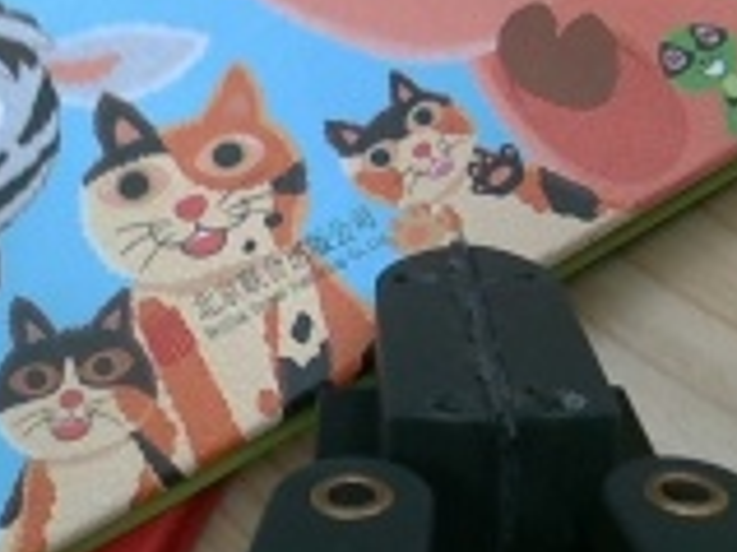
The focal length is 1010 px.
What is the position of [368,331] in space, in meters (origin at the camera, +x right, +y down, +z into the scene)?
(0.000, 0.005, 0.097)

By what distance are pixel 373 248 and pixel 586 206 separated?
0.073 ft

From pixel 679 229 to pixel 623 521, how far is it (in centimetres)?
5.9

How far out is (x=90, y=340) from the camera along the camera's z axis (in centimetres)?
9.8

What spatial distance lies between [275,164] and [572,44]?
0.116 ft

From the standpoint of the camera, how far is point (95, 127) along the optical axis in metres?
0.109

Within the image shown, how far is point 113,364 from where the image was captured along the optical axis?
0.097m

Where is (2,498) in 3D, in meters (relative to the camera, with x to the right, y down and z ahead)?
(-0.033, 0.020, 0.092)

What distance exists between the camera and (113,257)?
3.99 inches

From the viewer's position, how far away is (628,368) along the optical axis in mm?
118

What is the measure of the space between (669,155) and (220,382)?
5.1 cm

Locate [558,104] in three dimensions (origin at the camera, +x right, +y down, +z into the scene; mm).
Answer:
(20, -18, 106)

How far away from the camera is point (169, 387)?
0.315 ft

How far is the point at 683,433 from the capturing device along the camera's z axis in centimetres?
11.3

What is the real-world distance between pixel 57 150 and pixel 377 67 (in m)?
0.035

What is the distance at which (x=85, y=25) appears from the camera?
0.384ft

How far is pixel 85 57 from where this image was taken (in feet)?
0.374
